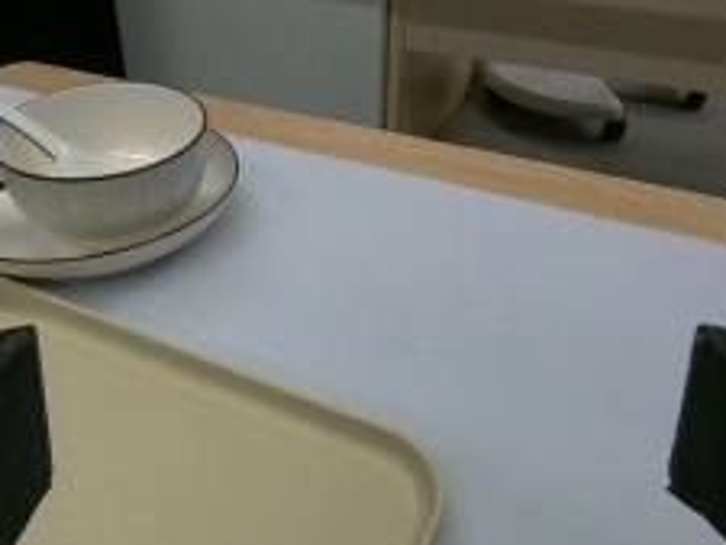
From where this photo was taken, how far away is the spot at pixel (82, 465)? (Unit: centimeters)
about 26.7 cm
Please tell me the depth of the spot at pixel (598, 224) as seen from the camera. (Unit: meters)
about 0.426 m
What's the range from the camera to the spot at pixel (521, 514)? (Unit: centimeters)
about 26.1 cm
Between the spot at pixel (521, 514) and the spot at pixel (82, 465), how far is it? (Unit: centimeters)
about 17.1 cm
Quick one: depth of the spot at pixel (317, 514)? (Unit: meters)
about 0.255 m
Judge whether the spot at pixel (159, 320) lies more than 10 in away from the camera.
yes
